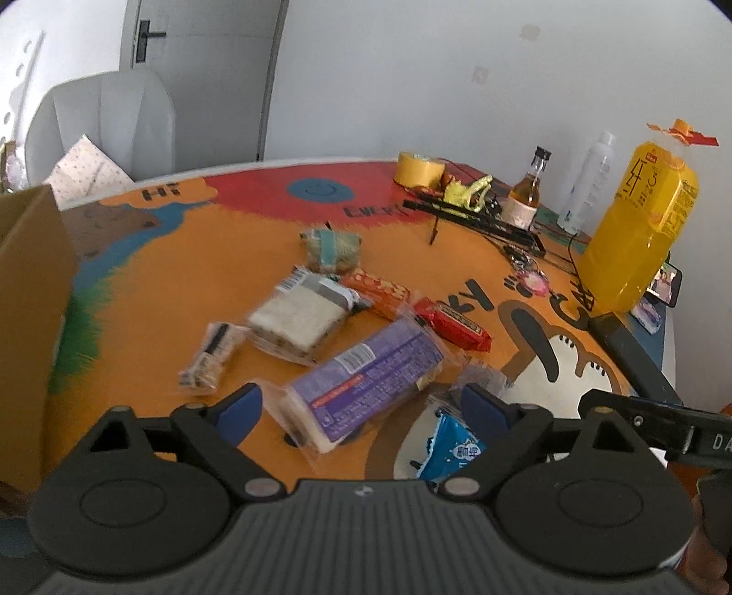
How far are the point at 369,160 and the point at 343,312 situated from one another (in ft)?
1.550

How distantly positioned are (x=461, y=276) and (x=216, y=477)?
333 millimetres

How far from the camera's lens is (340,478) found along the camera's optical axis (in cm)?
17.1

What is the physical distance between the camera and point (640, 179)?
1.027ft

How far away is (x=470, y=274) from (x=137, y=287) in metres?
0.333

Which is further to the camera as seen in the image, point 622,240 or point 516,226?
point 516,226

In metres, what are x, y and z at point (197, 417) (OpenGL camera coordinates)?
(-0.047, -0.031, -0.085)

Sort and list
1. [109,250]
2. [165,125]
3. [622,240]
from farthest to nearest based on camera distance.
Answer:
[165,125], [622,240], [109,250]

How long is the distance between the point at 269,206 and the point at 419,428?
0.309 meters

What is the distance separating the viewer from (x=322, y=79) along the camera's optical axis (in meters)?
1.269

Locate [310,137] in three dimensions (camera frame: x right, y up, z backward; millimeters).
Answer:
(-251, 797, -1458)

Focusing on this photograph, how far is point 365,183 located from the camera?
0.513 m

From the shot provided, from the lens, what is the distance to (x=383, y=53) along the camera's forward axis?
0.975m

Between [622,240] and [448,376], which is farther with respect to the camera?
[622,240]

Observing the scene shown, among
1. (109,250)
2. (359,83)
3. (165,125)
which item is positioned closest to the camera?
(109,250)

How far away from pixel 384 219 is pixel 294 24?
1.663 metres

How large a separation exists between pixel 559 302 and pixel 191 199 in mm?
472

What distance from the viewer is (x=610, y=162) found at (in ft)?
1.620

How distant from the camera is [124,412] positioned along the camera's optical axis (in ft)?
0.255

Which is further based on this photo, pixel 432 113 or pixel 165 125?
pixel 432 113

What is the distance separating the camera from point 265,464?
0.167 meters

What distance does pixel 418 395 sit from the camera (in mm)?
225

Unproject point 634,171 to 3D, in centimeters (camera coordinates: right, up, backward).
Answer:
(36.4, 18.1, -32.2)
